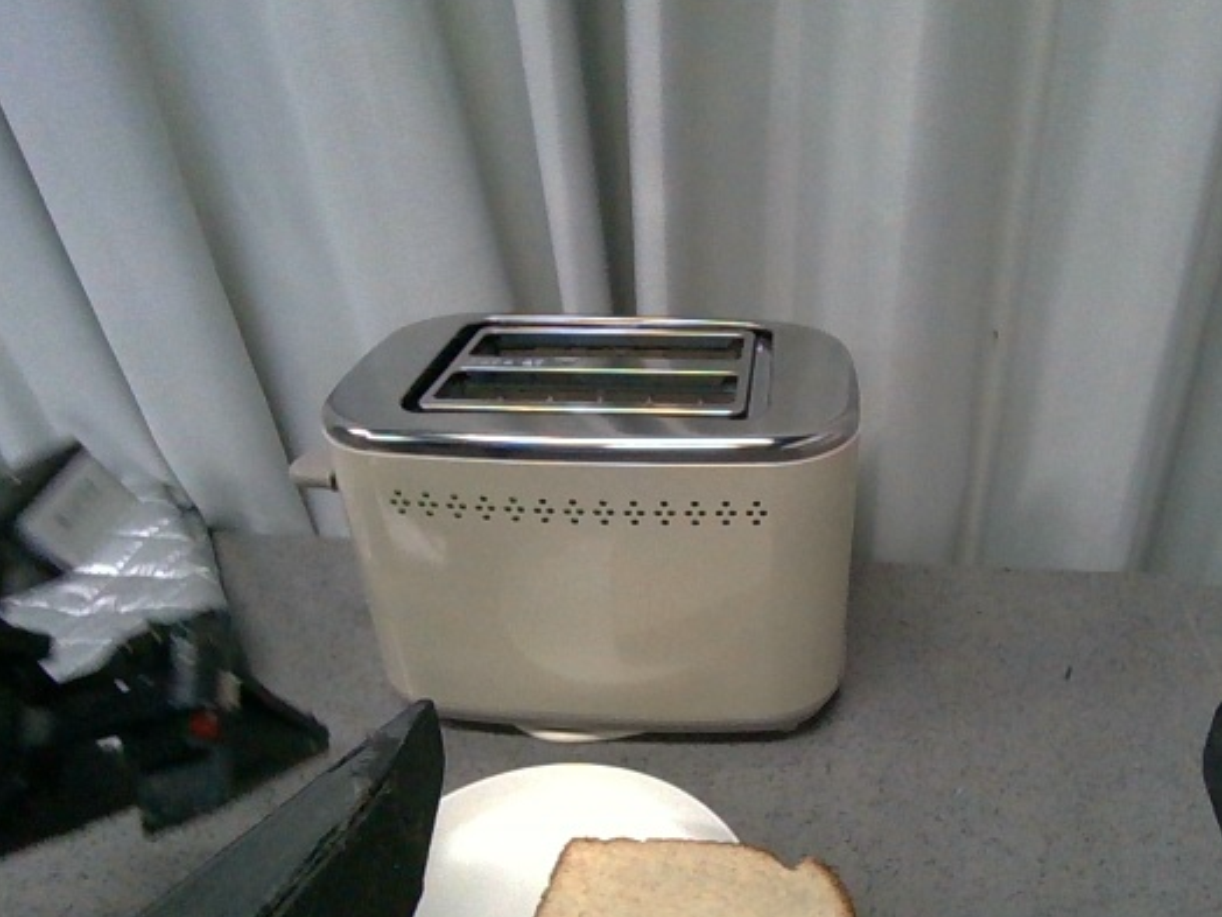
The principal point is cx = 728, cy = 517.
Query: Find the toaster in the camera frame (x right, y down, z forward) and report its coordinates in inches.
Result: -2.2, -0.2, 16.1
